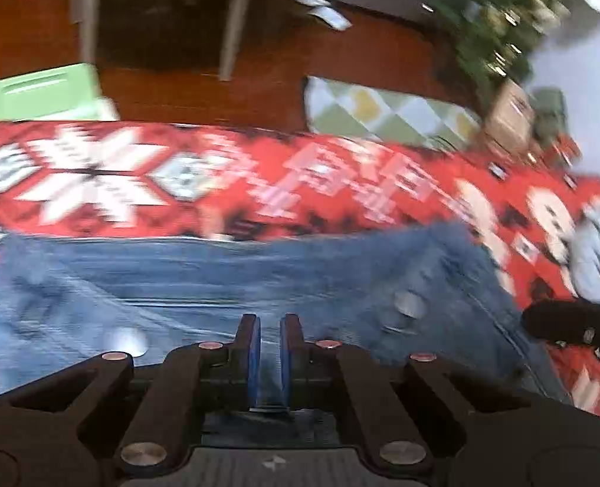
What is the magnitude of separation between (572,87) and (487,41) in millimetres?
294

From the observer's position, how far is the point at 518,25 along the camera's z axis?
1071mm

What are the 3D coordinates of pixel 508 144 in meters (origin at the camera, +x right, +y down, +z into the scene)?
(0.523, -0.240, 0.990)

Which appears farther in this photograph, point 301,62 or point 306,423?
point 301,62

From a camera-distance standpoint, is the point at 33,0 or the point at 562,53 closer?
the point at 33,0

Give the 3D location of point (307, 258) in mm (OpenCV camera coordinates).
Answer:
(4, 9, 267)

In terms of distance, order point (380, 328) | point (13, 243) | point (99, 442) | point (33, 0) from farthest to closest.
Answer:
point (33, 0)
point (380, 328)
point (13, 243)
point (99, 442)

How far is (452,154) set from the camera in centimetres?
37.4

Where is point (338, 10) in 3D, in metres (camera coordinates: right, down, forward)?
(0.138, -0.768, 1.308)

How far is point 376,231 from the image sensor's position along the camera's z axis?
301 mm

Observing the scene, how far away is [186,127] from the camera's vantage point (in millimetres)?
293

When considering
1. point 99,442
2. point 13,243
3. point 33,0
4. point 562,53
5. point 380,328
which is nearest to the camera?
point 99,442

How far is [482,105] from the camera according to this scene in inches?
47.28

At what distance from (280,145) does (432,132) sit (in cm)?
91.4

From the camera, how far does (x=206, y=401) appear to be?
3.45 inches

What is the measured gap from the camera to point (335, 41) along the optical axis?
3.970ft

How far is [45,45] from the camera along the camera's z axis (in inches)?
35.02

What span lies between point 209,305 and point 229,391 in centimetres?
14.2

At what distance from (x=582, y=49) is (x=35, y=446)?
4.655ft

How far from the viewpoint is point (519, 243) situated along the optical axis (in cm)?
35.0

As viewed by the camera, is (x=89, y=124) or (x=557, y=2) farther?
(x=557, y=2)

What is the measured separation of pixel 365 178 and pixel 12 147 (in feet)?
0.83

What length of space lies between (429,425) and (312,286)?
0.18 m
